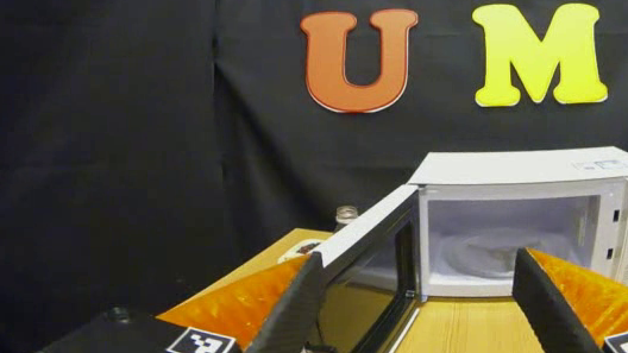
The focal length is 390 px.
point (566, 131) distance from viewpoint (inches): 30
point (155, 250) distance to camera (inches): 36
point (217, 83) distance to camera (inches): 39
point (150, 36) z distance from camera (inches): 33
3D dist point (547, 35) to point (217, 83) (inches): 35
